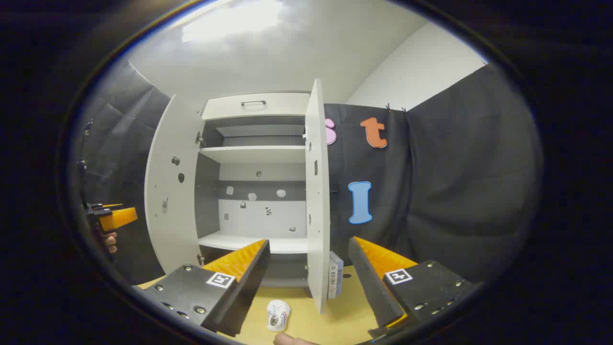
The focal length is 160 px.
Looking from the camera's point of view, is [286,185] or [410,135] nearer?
[286,185]

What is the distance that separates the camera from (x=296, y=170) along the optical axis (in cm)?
86.3

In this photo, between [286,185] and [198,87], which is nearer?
[286,185]

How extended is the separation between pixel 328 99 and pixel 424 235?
2.42 metres

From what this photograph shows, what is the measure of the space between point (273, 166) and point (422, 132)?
1078 millimetres

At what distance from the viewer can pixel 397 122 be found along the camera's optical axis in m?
1.00

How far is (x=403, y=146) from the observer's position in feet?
3.18

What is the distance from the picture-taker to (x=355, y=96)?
6.229 feet

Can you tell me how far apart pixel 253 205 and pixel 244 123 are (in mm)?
494

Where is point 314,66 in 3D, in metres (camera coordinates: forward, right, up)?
(1.438, 0.092, 1.535)

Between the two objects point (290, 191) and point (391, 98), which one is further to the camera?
point (391, 98)

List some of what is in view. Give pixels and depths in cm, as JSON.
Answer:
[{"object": "thin box", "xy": [334, 280], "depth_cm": 51.6}, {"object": "cabinet", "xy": [253, 154], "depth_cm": 67.2}]

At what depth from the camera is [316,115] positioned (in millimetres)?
373

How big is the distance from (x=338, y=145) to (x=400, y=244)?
3.275 ft

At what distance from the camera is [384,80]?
126.6 centimetres

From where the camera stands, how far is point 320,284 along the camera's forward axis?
0.28 metres

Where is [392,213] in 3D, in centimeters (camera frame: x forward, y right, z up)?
(91.8, 59.5, -29.4)

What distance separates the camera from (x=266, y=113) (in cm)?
59.0
